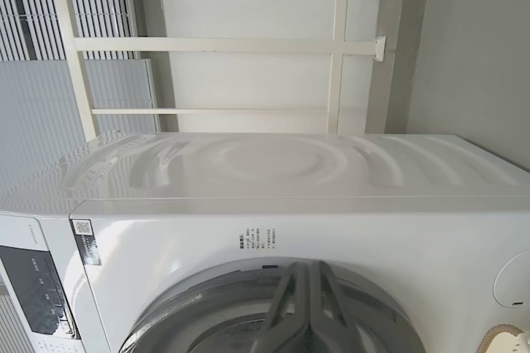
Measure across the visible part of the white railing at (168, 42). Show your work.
Real span ≈ 73.9 cm
Edges: (63, 46), (344, 38)
Span in the image = √((344 - 63)² + (46 - 38)²) = 281 px
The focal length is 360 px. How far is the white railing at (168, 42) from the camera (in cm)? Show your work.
Distance from the camera = focal length · real span / span in the image = 360 · 73.9 / 281 = 94.7 cm
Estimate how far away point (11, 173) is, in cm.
116.5
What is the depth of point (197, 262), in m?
0.446
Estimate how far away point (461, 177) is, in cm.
51.5
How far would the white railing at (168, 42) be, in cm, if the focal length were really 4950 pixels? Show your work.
Distance from the camera = focal length · real span / span in the image = 4950 · 73.9 / 281 = 1301.8 cm
